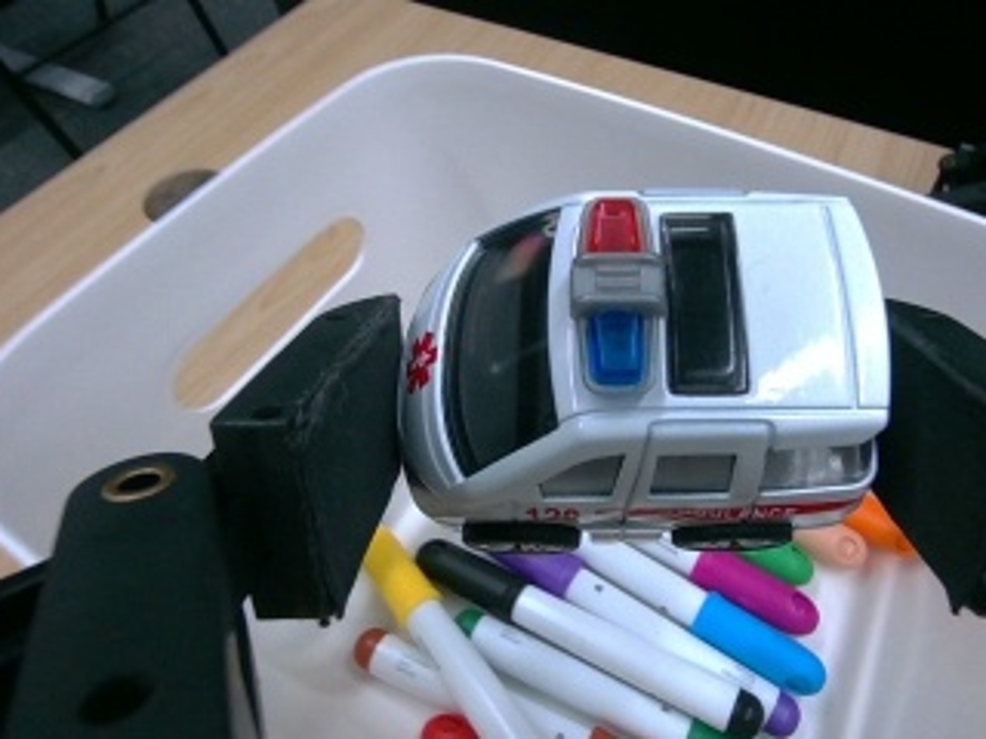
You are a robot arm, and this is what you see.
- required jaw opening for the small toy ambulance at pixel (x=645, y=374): 7 centimetres
